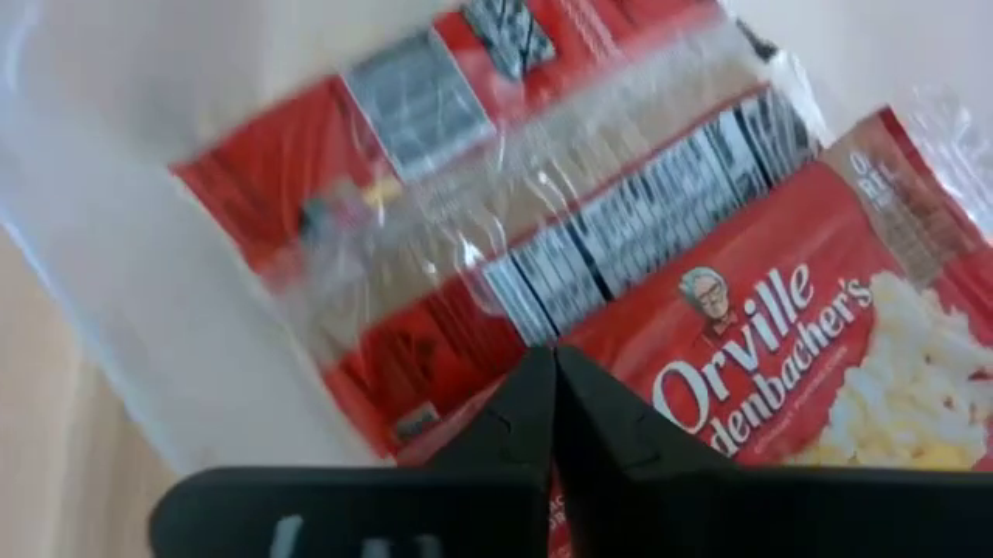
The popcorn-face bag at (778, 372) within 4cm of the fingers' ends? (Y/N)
N

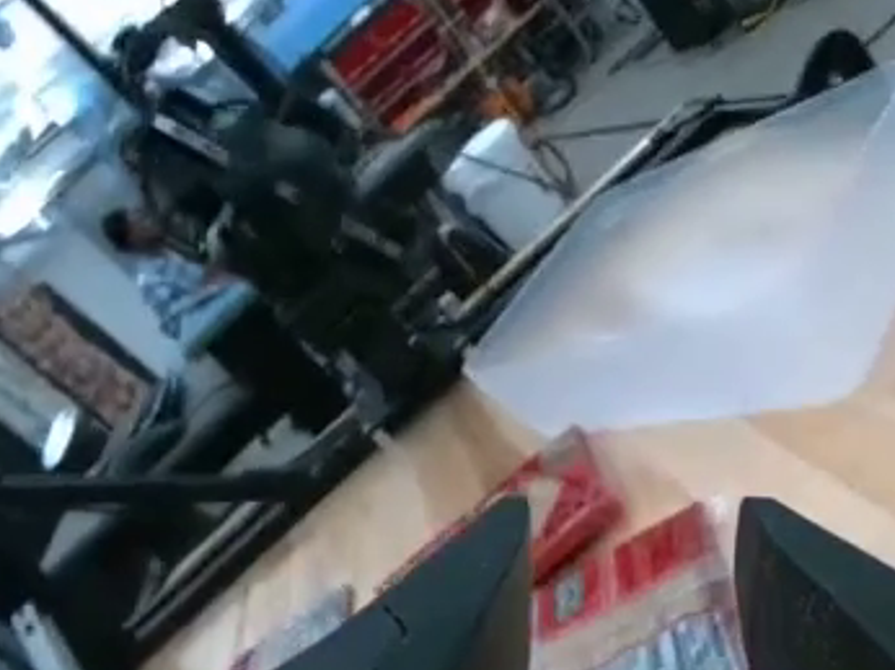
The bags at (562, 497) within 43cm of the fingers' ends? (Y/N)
Y

